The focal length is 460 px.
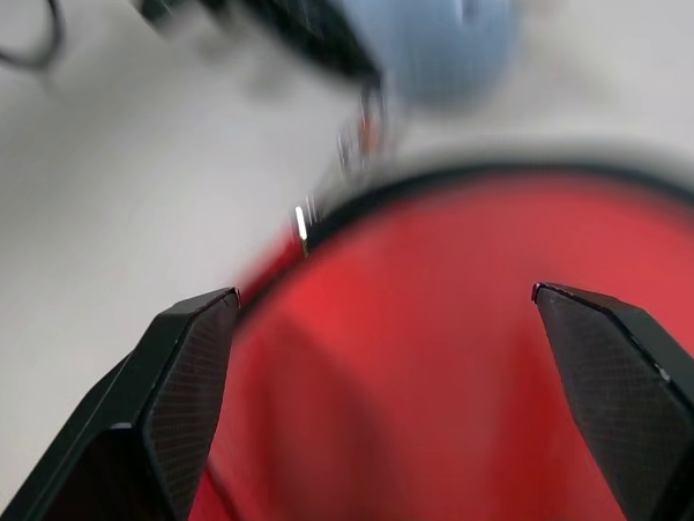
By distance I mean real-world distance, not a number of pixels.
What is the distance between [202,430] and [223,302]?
27mm

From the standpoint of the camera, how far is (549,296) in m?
0.103

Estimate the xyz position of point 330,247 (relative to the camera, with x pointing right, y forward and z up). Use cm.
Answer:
(-0.5, 14.1, 0.4)

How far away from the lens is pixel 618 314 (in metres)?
0.078

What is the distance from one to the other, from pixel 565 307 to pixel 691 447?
37mm

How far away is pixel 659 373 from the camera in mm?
66

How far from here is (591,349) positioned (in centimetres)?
8.4

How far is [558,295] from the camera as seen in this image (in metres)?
0.099

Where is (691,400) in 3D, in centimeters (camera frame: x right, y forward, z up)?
(4.6, 6.2, -1.9)

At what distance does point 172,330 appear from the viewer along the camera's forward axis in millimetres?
74

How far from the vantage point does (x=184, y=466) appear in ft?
0.230

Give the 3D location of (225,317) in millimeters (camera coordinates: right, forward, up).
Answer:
(-26, 97, -12)

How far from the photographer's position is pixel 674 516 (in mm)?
65

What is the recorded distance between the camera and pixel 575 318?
91 millimetres
